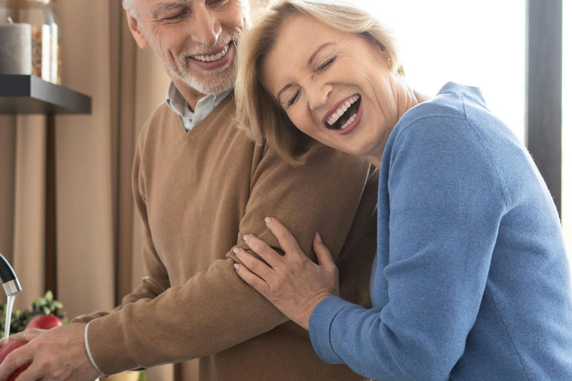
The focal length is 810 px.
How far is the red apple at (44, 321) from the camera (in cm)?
183.5
